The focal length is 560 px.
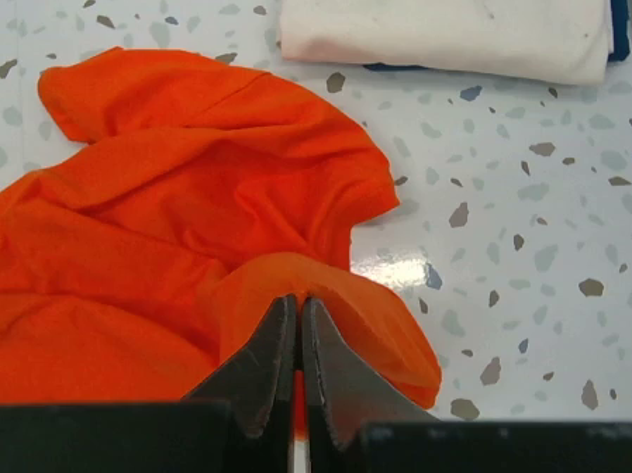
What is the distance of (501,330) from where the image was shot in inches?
16.35

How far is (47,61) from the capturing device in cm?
44.2

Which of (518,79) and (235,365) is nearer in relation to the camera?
(235,365)

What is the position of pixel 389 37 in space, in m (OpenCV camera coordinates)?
(0.052, -0.143, 0.401)

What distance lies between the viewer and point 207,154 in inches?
15.39

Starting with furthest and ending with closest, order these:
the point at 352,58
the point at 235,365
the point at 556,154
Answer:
1. the point at 556,154
2. the point at 352,58
3. the point at 235,365

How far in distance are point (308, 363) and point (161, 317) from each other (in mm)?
310

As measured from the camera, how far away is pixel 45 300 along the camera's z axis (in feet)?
1.254

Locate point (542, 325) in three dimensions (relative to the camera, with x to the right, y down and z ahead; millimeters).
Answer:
(170, 67, 417)

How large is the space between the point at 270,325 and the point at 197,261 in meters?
0.284

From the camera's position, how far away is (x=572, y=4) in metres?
0.415

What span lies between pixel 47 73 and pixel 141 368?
0.754 feet

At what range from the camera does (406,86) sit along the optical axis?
452 mm

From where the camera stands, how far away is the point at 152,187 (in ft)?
1.281

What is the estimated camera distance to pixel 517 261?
42.7 centimetres

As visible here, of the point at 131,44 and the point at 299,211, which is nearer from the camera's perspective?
the point at 299,211

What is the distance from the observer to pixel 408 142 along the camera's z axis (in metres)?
0.442

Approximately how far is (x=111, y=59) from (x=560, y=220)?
1.197 ft

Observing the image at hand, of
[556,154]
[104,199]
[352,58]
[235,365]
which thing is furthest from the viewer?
[556,154]

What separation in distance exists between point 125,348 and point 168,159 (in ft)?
0.438

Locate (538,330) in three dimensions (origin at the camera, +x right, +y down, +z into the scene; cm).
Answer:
(16.7, 7.0, 41.7)

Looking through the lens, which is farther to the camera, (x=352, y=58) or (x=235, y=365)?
(x=352, y=58)

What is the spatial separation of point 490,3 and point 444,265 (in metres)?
0.195
